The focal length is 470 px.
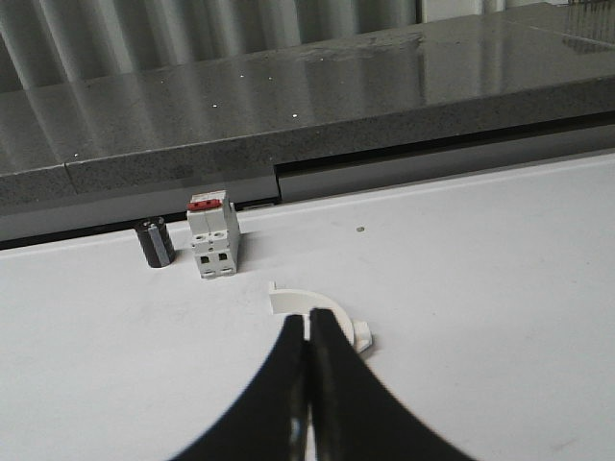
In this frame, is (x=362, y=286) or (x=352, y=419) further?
(x=362, y=286)

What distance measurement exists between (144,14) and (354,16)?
44.6cm

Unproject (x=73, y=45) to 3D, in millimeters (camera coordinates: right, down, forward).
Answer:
(-490, -369, 1014)

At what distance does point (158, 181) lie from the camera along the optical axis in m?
0.554

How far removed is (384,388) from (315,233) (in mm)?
430

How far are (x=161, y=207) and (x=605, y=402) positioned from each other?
0.480 meters

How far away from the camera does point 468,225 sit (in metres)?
0.478

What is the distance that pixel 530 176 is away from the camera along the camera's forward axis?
0.548 meters

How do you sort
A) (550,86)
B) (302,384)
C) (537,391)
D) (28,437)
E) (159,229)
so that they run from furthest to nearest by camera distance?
(550,86) > (159,229) > (28,437) > (537,391) > (302,384)

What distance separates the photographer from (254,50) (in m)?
1.049

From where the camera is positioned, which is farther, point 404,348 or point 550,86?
point 550,86

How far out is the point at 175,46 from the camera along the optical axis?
1.030 meters

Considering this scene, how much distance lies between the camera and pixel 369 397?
7.6 cm

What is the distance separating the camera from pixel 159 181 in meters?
0.552

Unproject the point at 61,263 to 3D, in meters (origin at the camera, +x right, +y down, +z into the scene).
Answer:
(-0.271, 0.049, 0.533)

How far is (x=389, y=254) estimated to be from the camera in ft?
1.487

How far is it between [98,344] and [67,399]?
0.057 metres

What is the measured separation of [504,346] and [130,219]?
0.447 m

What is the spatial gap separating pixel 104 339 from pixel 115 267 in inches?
4.65

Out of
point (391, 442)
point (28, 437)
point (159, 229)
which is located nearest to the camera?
point (391, 442)

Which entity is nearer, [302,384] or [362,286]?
[302,384]

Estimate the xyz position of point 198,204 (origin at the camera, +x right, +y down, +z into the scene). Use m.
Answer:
(-0.101, -0.015, 0.452)

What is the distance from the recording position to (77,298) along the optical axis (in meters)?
0.468
